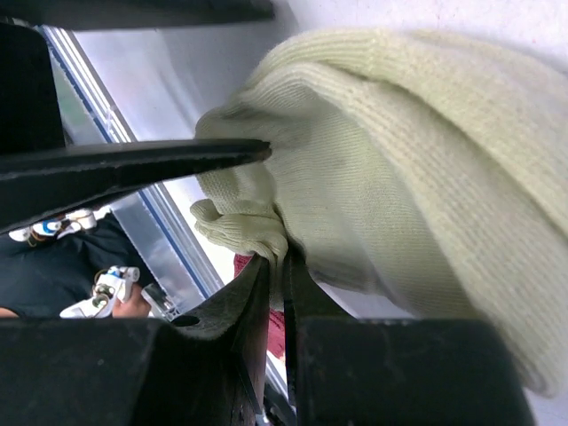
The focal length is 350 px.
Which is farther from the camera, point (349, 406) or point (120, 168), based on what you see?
point (120, 168)

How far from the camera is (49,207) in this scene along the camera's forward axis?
0.076 meters

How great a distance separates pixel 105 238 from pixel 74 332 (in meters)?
1.253

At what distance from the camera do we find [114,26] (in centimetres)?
10.4

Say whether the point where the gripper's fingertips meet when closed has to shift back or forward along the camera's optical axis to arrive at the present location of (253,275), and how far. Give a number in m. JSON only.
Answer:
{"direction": "back", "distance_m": 0.041}

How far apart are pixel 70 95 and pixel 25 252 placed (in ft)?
3.151

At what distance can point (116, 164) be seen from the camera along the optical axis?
0.077 m

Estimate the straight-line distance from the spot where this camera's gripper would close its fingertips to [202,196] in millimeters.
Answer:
83

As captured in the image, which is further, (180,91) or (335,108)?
(180,91)

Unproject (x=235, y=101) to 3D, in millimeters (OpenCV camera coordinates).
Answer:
(-15, -31, 97)

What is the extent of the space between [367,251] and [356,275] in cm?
1.8

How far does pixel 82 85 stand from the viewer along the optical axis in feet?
0.964

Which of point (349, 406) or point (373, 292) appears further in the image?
point (373, 292)

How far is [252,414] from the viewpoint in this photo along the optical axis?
80mm

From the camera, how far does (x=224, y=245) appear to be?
13.4 cm

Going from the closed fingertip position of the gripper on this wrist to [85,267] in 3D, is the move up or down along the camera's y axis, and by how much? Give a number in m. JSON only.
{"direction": "down", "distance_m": 0.159}

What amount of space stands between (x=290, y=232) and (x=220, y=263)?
151mm

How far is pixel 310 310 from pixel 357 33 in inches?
2.32

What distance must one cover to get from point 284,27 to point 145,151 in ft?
0.150

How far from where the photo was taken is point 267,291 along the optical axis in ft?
0.335

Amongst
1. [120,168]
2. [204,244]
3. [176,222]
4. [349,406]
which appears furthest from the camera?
[176,222]

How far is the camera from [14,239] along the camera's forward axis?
3.318ft

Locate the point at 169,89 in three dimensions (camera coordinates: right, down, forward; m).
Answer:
(-0.058, -0.058, 0.165)

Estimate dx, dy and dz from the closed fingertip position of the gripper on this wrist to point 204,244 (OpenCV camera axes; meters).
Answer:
(-0.062, 0.007, 0.122)

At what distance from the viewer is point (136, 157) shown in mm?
78

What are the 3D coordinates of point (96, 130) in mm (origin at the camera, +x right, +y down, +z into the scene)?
(-187, -77, 332)

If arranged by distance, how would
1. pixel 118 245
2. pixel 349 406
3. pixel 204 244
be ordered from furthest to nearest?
pixel 118 245 → pixel 204 244 → pixel 349 406
